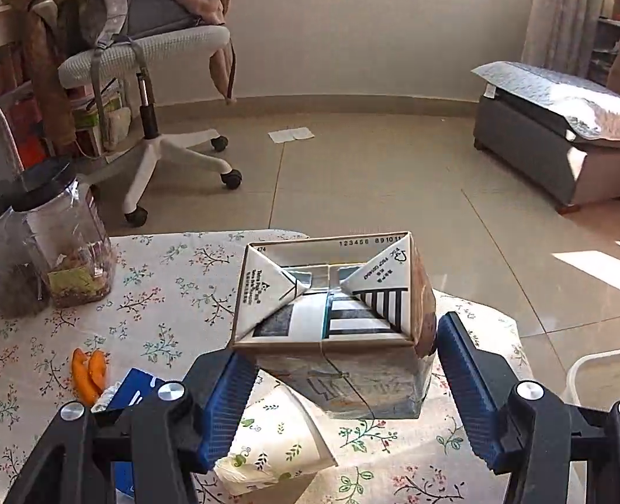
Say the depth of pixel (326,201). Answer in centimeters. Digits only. 103.5
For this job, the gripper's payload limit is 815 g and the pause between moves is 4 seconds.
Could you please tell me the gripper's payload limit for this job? The gripper's payload limit is 815 g.
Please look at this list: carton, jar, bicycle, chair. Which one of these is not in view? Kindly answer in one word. Bicycle
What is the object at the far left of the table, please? A clear jar with a dark lid
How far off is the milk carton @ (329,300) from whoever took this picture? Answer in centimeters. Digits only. 9.7
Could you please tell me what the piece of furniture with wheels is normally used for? It is normally used for sitting on.
